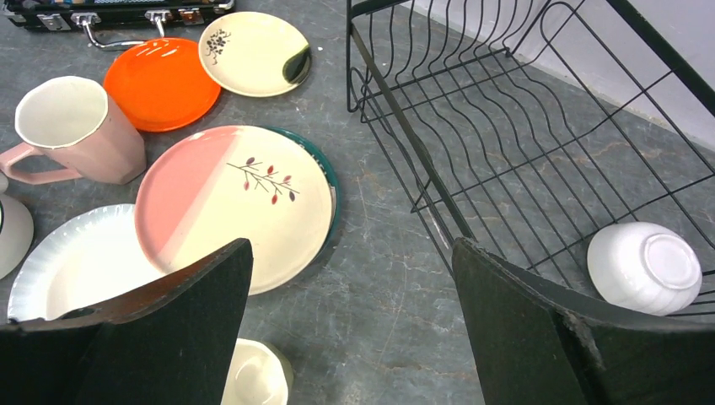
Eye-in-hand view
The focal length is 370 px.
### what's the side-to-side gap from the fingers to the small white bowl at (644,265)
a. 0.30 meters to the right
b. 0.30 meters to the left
a

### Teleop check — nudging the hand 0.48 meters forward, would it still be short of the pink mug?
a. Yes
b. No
b

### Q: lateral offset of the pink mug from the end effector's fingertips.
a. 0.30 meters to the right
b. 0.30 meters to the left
b

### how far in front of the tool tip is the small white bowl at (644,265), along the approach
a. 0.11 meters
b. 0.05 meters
a

